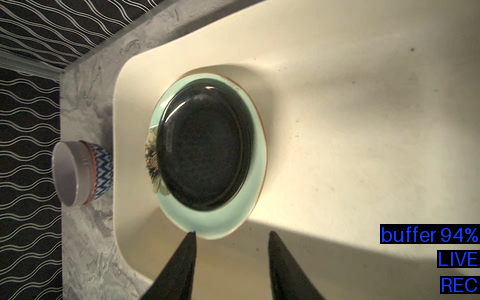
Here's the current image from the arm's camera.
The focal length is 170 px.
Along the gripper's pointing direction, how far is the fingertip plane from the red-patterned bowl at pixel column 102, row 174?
Around 0.201 m to go.
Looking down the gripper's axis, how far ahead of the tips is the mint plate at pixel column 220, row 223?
Around 0.082 m forward.
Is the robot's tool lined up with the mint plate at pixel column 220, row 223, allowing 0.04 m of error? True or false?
False.
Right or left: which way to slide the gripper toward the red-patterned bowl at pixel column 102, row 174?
For the red-patterned bowl at pixel column 102, row 174, it's left.
